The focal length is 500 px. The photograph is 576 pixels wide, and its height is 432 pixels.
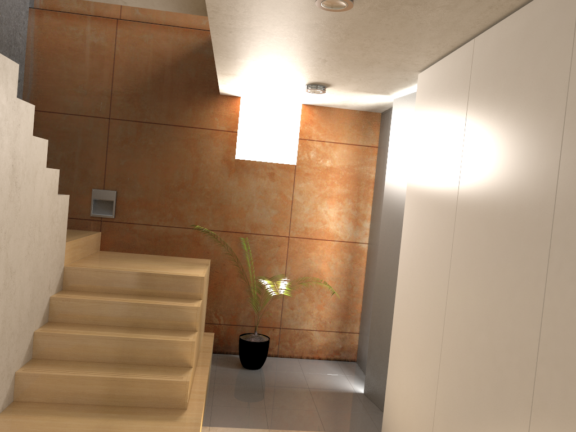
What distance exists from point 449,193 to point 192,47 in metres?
3.09

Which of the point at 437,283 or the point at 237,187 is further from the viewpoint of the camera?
the point at 237,187

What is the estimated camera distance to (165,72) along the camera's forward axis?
474cm

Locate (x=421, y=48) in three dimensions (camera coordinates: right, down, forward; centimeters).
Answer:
(77, -96, 287)

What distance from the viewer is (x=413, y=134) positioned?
132 inches

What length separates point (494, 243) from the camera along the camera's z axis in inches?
86.5

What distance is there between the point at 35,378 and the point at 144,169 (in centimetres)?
225

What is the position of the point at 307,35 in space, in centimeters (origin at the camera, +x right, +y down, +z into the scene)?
(11, -102, 283)

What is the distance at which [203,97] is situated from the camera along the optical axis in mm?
4789

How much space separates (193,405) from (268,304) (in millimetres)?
1548

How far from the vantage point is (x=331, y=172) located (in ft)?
16.3

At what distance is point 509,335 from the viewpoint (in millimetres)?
2017

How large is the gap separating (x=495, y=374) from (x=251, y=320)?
3127 mm

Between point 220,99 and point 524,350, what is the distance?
12.0 feet

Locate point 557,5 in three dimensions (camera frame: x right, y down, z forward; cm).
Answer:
(103, -80, 190)

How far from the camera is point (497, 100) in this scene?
2.28 meters

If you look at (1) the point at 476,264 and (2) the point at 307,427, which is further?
(2) the point at 307,427

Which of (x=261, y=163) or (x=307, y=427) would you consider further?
(x=261, y=163)

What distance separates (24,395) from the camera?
10.0ft

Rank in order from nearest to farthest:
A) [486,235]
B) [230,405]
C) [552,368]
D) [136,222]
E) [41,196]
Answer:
[552,368] → [486,235] → [41,196] → [230,405] → [136,222]

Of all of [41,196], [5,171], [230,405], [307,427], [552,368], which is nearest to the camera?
[552,368]

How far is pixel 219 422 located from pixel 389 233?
6.30ft

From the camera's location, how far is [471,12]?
2290 millimetres
